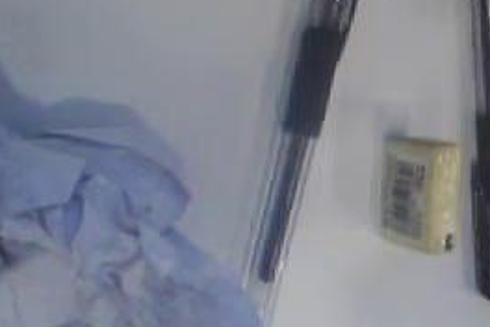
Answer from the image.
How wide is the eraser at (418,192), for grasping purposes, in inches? around 0.9 inches
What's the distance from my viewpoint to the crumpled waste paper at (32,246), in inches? around 7.4 inches
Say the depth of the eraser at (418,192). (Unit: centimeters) around 26.7 centimeters
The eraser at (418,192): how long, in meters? around 0.033 meters
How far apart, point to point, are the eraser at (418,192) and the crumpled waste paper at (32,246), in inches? around 5.1 inches
